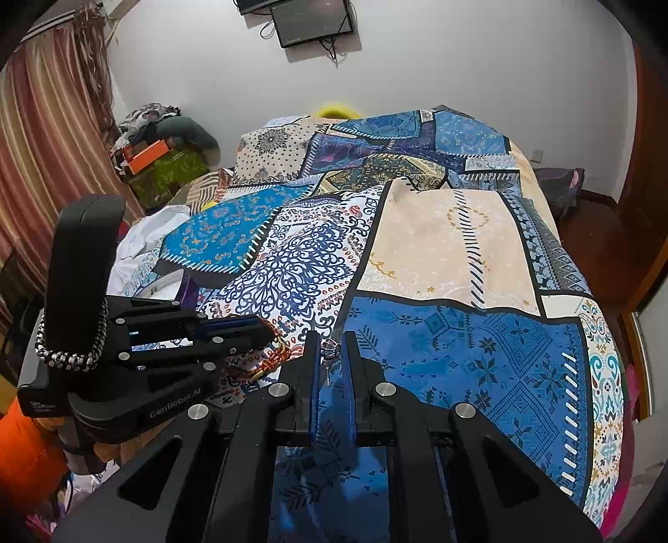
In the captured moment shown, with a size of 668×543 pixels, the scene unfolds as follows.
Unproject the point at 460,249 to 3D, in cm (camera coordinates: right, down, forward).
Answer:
(13.0, -2.5, 22.5)

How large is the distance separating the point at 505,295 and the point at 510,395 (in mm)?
92

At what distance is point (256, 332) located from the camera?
0.583ft

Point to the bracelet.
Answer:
[272, 361]

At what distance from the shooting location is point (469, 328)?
0.527ft

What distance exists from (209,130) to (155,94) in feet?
2.058

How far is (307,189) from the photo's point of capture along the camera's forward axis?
0.478 metres

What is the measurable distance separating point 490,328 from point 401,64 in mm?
1431

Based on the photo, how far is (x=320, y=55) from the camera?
3.348 feet

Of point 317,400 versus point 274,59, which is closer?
point 317,400

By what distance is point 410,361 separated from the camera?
0.503 ft

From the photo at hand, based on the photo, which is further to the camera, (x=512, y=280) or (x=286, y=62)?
(x=286, y=62)

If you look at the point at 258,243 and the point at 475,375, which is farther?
the point at 258,243

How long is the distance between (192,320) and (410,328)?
155 millimetres

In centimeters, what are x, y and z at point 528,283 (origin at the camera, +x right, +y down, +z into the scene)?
(18.7, 0.7, 18.4)

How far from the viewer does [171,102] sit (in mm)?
1323

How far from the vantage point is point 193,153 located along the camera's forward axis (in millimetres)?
1522

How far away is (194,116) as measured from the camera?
55.48 inches
